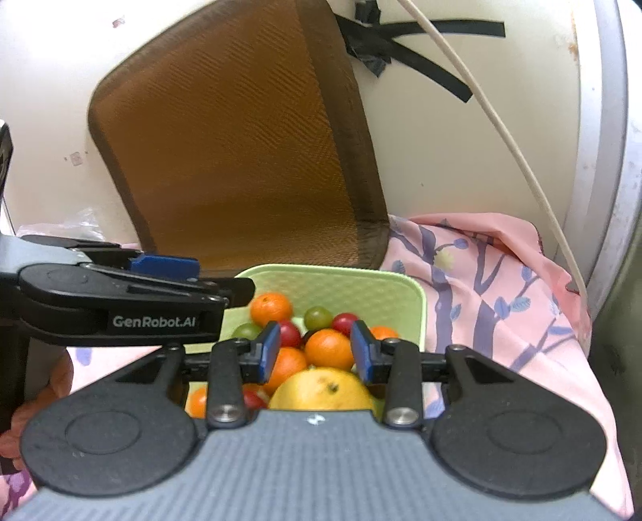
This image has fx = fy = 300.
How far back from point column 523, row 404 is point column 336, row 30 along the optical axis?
0.173 metres

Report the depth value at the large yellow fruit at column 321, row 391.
0.142 metres

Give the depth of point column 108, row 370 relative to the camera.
0.254 metres

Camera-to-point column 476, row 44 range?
0.207 metres

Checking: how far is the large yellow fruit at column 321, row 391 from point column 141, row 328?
0.092 metres

